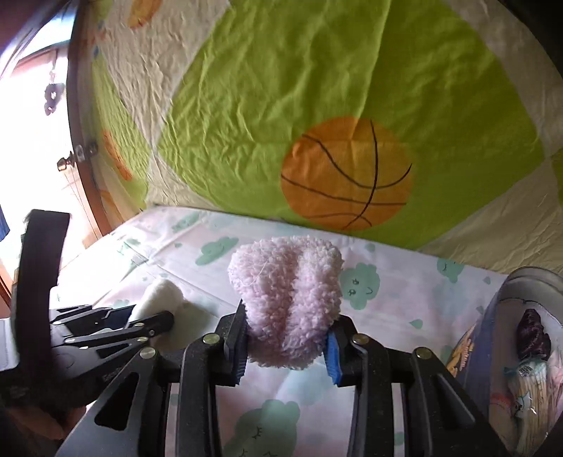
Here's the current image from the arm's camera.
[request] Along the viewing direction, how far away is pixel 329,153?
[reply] 20.2 cm
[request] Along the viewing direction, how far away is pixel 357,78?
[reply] 14.2 cm
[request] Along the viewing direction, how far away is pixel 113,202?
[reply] 58.8 cm
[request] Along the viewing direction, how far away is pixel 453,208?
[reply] 18.7 cm
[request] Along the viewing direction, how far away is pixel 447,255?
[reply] 22.7 cm
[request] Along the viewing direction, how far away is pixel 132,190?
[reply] 48.3 cm
